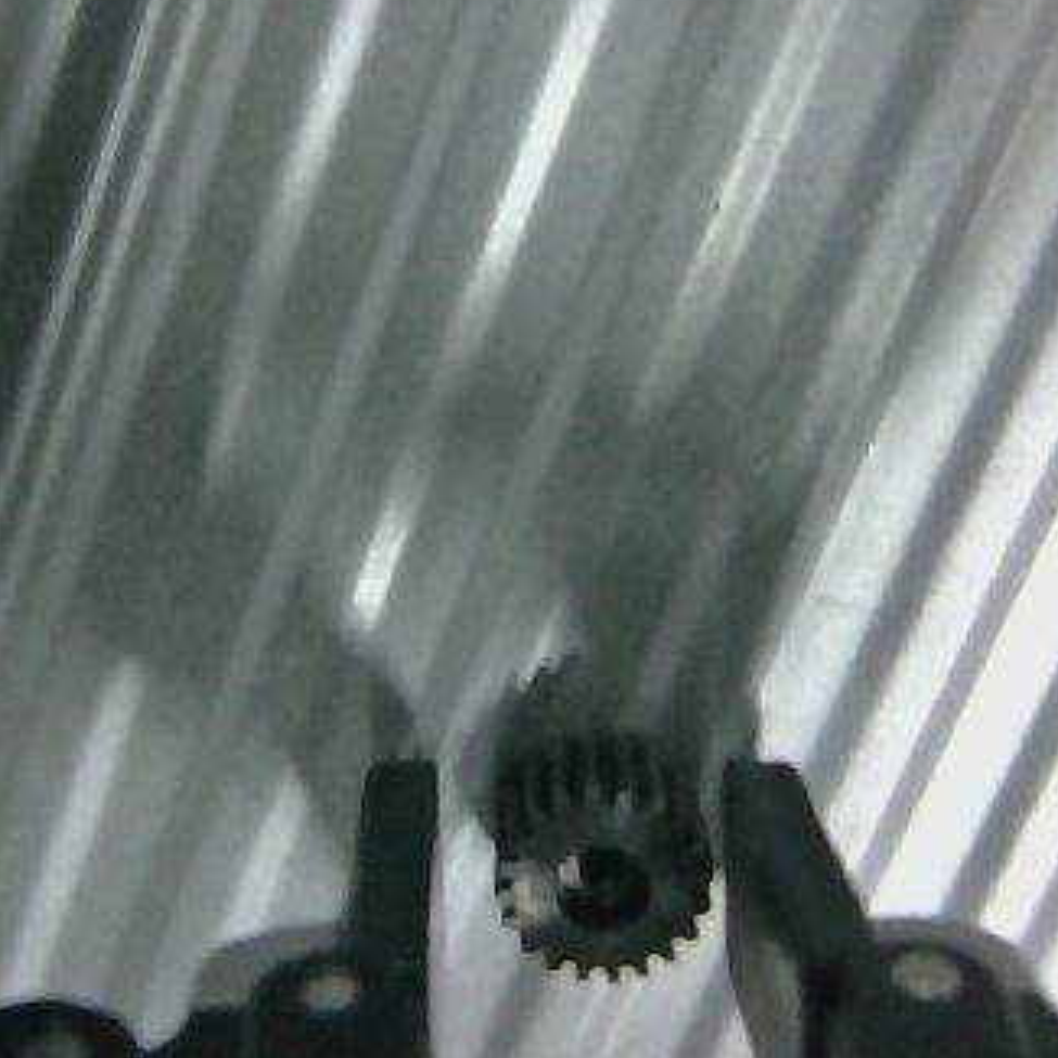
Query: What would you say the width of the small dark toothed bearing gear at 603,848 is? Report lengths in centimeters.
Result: 2.0
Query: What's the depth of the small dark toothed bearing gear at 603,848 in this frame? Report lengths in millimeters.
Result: 150
